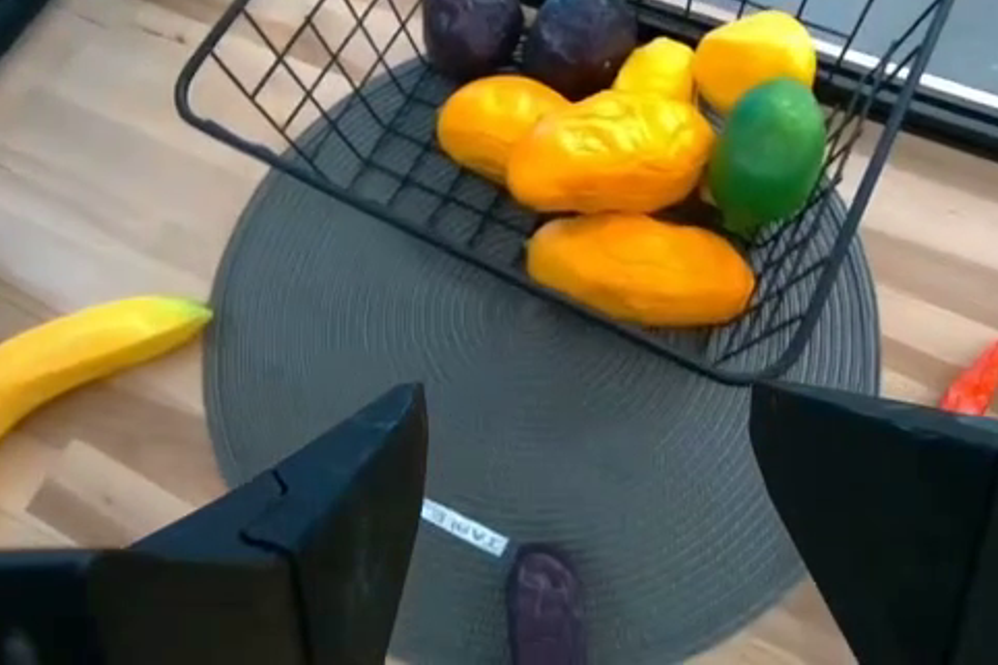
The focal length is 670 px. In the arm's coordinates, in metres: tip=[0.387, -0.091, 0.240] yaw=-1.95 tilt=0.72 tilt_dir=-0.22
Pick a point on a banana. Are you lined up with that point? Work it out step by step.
Banana: pixel (23, 400)
Where the gripper would land if lowered straight down: (620, 495)
Offset right in the image ≈ -0.322 m
Offset up in the image ≈ 0.047 m
Image right, in the arm's axes = (cos(yaw), sin(yaw)) = (cos(-1.95), sin(-1.95)) = (-0.370, -0.929)
Image up, in the arm's axes = (-sin(yaw), cos(yaw)) = (0.929, -0.370)
Move = offset right × image right + offset up × image up = -0.322 × (-0.370, -0.929) + 0.047 × (0.929, -0.370) = (0.163, 0.282) m
Goal = tip + move = (0.387, -0.091) + (0.163, 0.282) = (0.550, 0.191) m
Distance to move = √(0.163² + 0.282²) = 0.326 m
Lined up (within 0.02 m)? 0.326 ≥ 0.02, so no
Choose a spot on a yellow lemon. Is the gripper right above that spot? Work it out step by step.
Yellow lemon: pixel (756, 56)
Where the gripper would land if lowered straight down: (620, 495)
Offset right in the image ≈ 0.075 m
Offset up in the image ≈ 0.203 m
Image right, in the arm's axes = (cos(yaw), sin(yaw)) = (cos(-1.95), sin(-1.95)) = (-0.370, -0.929)
Image up, in the arm's axes = (-sin(yaw), cos(yaw)) = (0.929, -0.370)
Move = offset right × image right + offset up × image up = 0.075 × (-0.370, -0.929) + 0.203 × (0.929, -0.370) = (0.161, -0.145) m
Goal = tip + move = (0.387, -0.091) + (0.161, -0.145) = (0.548, -0.236) m
Distance to move = √(0.161² + (-0.145)²) = 0.217 m
Lined up (within 0.02 m)? 0.217 ≥ 0.02, so no
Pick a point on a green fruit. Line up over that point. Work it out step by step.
Green fruit: pixel (773, 148)
Where the gripper would land if lowered straight down: (620, 495)
Offset right in the image ≈ 0.074 m
Offset up in the image ≈ 0.142 m
Image right, in the arm's axes = (cos(yaw), sin(yaw)) = (cos(-1.95), sin(-1.95)) = (-0.370, -0.929)
Image up, in the arm's axes = (-sin(yaw), cos(yaw)) = (0.929, -0.370)
Move = offset right × image right + offset up × image up = 0.074 × (-0.370, -0.929) + 0.142 × (0.929, -0.370) = (0.105, -0.121) m
Goal = tip + move = (0.387, -0.091) + (0.105, -0.121) = (0.492, -0.212) m
Distance to move = √(0.105² + (-0.121)²) = 0.160 m
Lined up already (within 0.02 m)? 0.160 ≥ 0.02, so no
